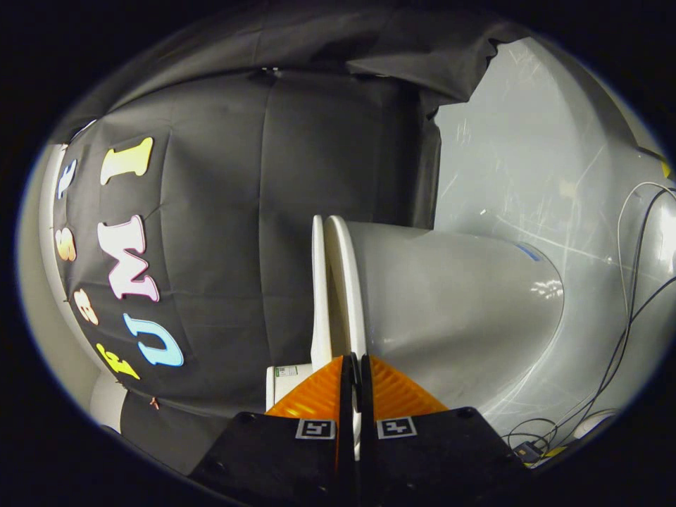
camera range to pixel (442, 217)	603 millimeters
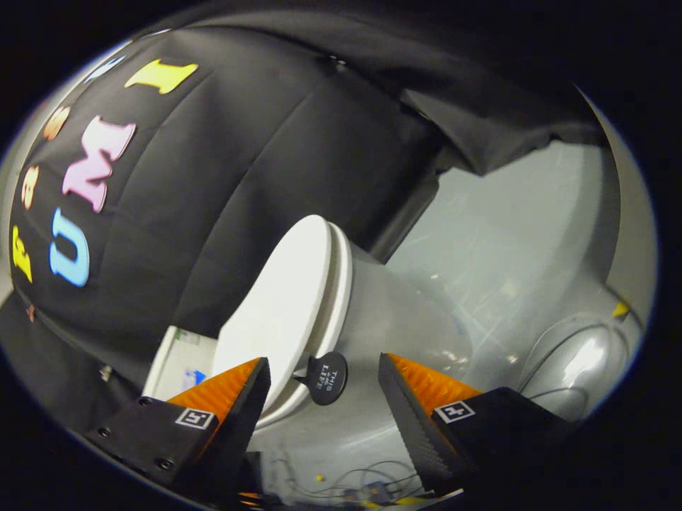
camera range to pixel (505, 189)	471 millimeters
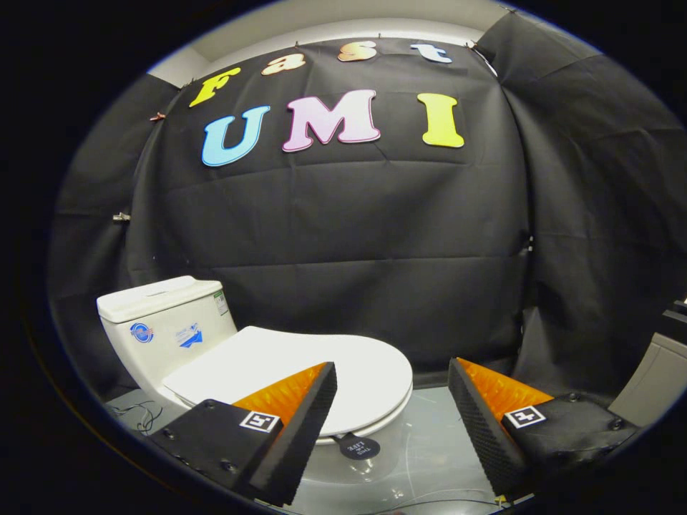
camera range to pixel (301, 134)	765 millimeters
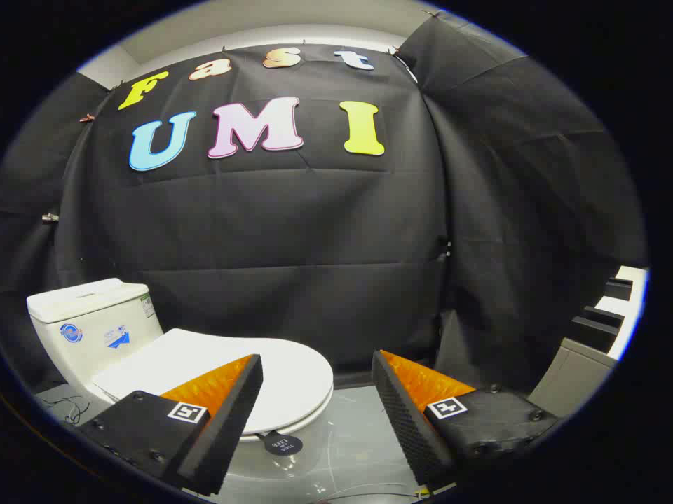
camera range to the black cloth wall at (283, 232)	748 millimeters
